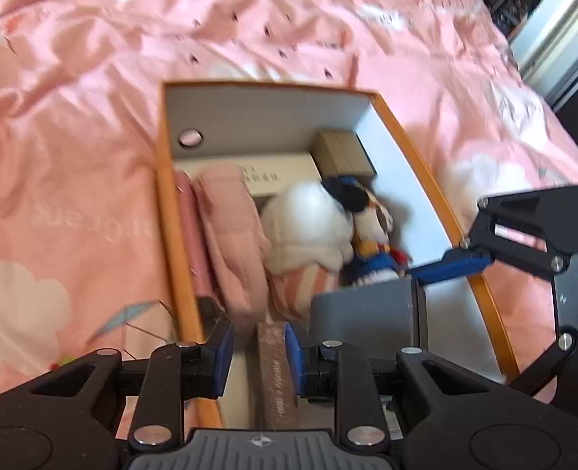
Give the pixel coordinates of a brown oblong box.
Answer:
(276,380)

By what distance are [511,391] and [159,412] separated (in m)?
0.079

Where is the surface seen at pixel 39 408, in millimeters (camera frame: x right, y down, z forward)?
(-51, 36, 55)

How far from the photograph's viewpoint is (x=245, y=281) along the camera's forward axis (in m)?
0.240

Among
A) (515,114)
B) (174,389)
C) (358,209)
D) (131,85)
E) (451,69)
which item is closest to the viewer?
(174,389)

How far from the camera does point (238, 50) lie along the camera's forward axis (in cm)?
43.4

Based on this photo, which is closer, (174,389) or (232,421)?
(174,389)

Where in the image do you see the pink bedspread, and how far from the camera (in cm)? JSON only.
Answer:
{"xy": [15, 122], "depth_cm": 25.8}

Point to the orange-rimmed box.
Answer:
[173,229]

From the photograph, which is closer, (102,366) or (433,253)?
(102,366)

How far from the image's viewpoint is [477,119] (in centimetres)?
47.7

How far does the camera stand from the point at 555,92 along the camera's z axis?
4.877 ft

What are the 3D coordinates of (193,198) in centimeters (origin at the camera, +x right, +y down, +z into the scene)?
(-6.8, -2.7, 25.5)

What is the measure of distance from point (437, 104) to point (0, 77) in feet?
1.701

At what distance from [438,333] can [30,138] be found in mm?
400

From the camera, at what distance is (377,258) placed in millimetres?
312

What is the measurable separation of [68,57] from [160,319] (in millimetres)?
324

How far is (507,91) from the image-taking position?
1.944ft

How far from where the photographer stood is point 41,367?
207 mm

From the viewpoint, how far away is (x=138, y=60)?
35.1cm
